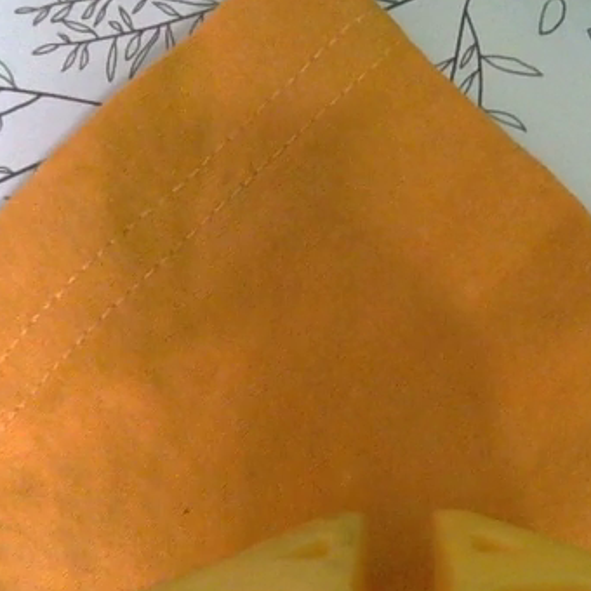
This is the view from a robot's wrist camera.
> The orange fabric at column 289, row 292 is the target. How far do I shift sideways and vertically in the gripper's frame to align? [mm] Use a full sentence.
The in-plane displacement from the gripper axis to the orange fabric at column 289, row 292 amounts to 16 millimetres left and 28 millimetres up.
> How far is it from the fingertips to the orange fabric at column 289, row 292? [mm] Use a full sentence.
The orange fabric is located 38 millimetres from the end effector's fingertips.
